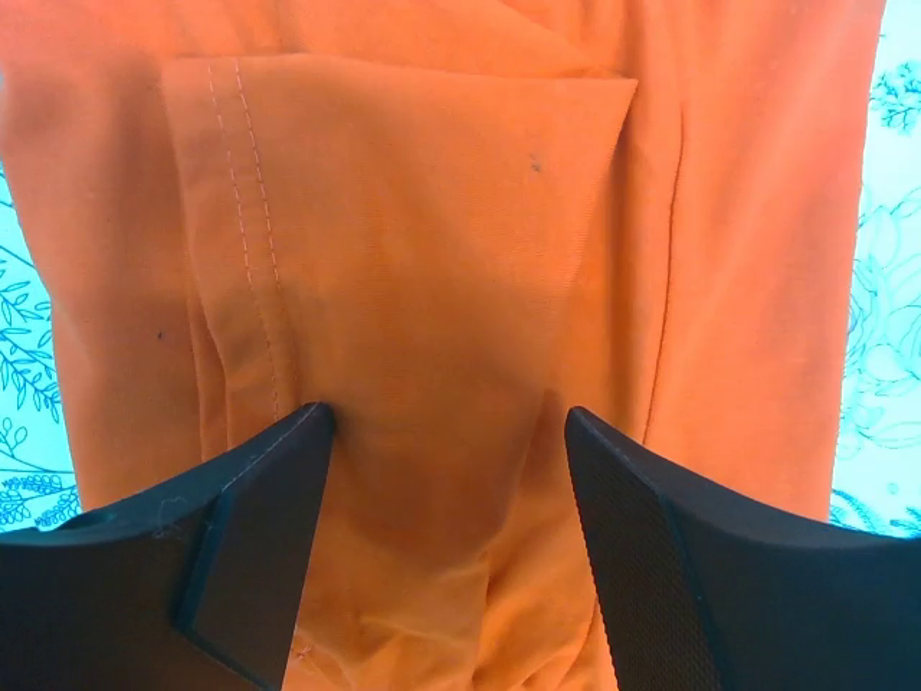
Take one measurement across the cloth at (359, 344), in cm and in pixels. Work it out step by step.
Real size ~ 21.2 cm
Edges: (55, 344), (844, 344)
Size in the image = 844 - 55 = 789 px
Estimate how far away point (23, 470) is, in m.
0.15
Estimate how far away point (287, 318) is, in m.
0.14
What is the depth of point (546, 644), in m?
0.16
